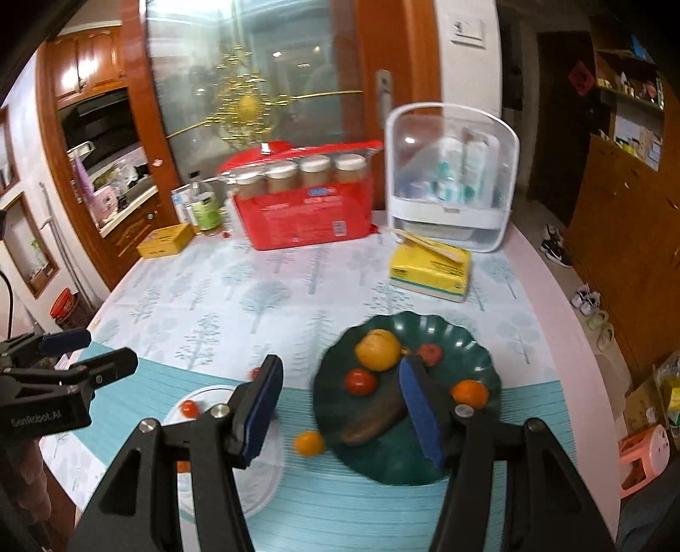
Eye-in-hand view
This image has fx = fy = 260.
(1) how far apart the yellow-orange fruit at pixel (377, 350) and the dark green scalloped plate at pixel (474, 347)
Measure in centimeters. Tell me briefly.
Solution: It comes to 13.9 centimeters.
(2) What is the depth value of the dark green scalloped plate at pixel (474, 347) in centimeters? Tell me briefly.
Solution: The dark green scalloped plate at pixel (474, 347) sits about 31.5 centimeters away.
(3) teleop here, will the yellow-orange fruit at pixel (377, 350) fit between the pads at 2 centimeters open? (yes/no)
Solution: no
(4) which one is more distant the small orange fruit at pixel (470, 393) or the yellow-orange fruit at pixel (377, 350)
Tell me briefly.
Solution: The yellow-orange fruit.
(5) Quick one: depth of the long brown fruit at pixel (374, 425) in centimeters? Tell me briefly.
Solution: 24.9 centimeters.
